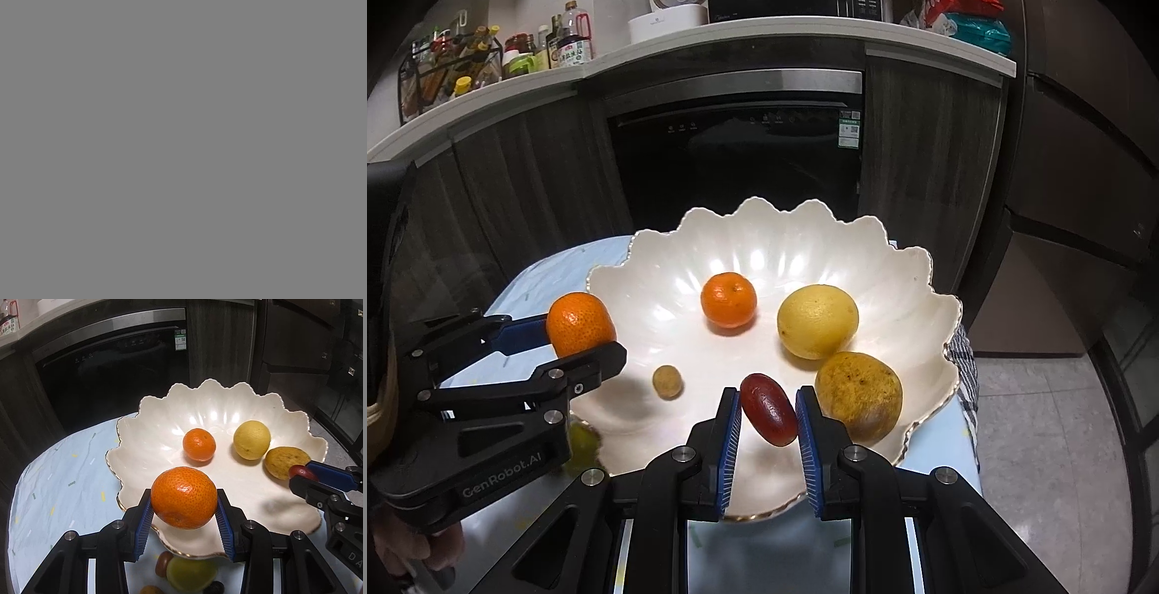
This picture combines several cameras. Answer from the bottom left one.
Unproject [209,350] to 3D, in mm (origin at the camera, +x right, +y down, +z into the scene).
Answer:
(116, -401, 608)

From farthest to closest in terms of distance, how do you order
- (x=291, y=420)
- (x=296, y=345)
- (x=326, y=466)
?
(x=296, y=345)
(x=291, y=420)
(x=326, y=466)

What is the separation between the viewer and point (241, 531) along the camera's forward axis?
73mm

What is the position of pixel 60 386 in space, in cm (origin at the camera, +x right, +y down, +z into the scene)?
(-46.6, -23.7, 49.0)

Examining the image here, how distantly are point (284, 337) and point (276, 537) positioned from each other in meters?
0.84

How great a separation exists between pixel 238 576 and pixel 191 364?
2.274 feet

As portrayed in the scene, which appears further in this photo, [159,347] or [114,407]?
[114,407]

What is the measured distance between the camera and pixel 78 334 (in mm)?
395

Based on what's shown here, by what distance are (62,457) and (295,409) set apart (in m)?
1.16

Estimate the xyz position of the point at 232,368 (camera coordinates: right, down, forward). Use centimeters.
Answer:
(23.7, -36.7, 70.1)

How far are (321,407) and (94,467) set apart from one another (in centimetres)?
163.2

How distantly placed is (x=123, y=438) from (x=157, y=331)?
0.49m

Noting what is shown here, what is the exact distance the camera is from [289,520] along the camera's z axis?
143 millimetres

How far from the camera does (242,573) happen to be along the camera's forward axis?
0.14 meters

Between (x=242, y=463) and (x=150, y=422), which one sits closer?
(x=242, y=463)

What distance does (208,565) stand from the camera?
118 millimetres

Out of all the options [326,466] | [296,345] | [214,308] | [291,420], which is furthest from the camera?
[296,345]

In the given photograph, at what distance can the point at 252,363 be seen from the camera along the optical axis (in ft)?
2.32

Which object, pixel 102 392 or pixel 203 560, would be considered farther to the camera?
pixel 102 392

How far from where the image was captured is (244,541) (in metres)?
0.07

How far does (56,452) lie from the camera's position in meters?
0.28

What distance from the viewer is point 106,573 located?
44 mm

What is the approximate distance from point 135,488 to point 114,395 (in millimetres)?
554
